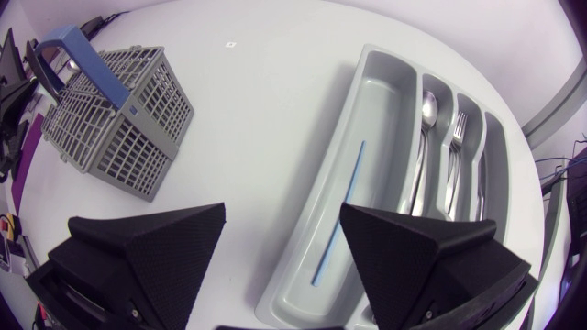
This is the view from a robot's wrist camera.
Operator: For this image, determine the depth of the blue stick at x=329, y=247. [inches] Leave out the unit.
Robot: 7.7
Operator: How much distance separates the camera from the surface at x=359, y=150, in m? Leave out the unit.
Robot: 0.245
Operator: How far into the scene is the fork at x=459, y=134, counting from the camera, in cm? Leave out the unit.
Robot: 23.7
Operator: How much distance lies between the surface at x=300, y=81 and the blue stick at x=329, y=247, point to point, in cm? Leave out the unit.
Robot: 22.8
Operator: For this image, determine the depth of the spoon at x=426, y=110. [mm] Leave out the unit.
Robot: 245
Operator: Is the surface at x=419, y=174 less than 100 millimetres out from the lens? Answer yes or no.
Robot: No.
